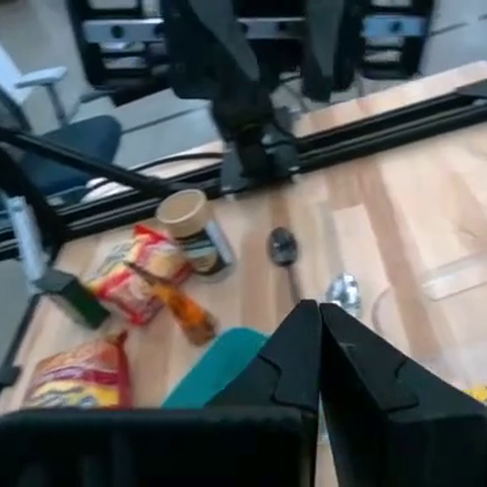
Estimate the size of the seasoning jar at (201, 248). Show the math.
True size: about 12.2 cm
Endpoints: (174, 193), (217, 279)
Apparent size = sqrt((217 - 174)^2 + (279 - 193)^2) = 96 px
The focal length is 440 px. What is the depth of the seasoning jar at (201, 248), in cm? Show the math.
Depth = focal length * true size / apparent size = 440 * 12.2 / 96 = 55.9 cm
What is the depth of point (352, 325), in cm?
8.8
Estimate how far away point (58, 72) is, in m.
1.793
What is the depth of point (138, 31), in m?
0.211
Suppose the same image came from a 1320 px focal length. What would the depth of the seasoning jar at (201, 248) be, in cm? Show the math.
Depth = focal length * true size / apparent size = 1320 * 12.2 / 96 = 167.7 cm
